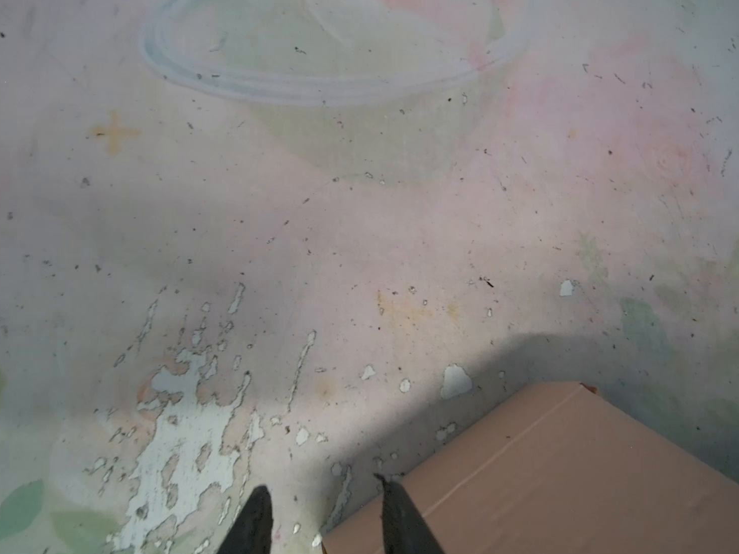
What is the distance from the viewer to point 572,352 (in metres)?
0.234

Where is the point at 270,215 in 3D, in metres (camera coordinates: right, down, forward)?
(-0.058, -0.032, 0.188)

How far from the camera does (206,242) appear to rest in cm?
17.4

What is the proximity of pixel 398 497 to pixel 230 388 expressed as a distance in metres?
0.114

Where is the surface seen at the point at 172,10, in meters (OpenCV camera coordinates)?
(-0.114, -0.144, 0.190)

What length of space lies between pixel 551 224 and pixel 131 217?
10.20 inches

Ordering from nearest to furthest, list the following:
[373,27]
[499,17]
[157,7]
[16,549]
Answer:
[16,549] → [157,7] → [373,27] → [499,17]

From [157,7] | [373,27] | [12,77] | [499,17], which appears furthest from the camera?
[499,17]

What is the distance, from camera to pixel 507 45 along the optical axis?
26.3 centimetres

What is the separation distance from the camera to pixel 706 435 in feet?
0.841

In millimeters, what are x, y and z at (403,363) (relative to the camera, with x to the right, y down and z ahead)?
(18, 47, 197)

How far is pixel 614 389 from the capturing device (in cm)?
23.9

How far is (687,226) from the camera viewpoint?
286mm

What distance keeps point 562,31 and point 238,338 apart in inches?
12.20

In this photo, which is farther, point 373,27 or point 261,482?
point 373,27

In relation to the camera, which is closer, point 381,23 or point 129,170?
point 129,170

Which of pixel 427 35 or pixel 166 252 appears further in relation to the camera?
pixel 427 35

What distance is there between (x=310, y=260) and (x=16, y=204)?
14.8cm

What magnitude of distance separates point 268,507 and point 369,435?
4.26 inches

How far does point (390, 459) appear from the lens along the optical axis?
0.185m

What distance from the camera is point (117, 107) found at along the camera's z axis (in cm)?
17.2

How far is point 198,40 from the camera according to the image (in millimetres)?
192

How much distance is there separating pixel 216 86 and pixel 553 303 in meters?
0.243
